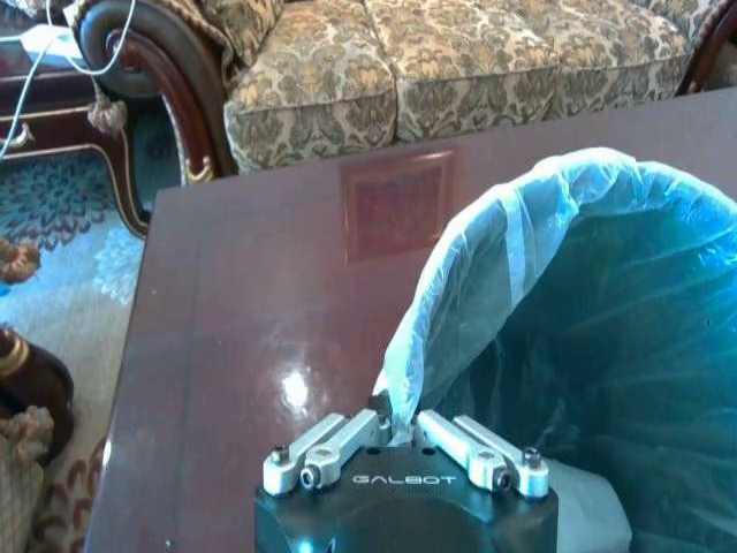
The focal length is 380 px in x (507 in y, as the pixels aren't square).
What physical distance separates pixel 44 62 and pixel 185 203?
0.73m

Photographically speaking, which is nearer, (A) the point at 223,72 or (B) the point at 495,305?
(B) the point at 495,305

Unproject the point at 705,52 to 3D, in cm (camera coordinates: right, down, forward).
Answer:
(115.7, -59.2, 129.7)

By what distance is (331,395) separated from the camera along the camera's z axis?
0.50 metres

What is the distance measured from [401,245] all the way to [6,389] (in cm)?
87.6

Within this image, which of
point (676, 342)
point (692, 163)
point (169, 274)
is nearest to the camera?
point (676, 342)

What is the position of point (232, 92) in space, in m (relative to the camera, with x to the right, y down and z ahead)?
(-0.414, -0.410, 1.093)

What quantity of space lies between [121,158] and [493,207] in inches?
53.20

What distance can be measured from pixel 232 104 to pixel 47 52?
516mm

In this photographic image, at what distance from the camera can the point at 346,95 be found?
43.43 inches

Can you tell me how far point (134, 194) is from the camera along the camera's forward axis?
4.215 feet

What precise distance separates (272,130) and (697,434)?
1.07m

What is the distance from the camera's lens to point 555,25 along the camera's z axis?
129.8 cm

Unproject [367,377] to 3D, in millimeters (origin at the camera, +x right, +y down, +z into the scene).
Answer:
(-7, 100, 509)

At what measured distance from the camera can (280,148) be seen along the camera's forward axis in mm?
1129

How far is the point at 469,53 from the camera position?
116.2 cm

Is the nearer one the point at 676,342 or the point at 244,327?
the point at 676,342

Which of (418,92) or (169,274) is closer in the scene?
(169,274)

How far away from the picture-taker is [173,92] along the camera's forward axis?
103.2 centimetres

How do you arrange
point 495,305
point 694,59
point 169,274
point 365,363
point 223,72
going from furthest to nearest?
1. point 694,59
2. point 223,72
3. point 169,274
4. point 365,363
5. point 495,305

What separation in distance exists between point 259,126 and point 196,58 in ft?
0.68

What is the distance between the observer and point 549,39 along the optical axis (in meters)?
1.25

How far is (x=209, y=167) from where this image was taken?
3.783 ft
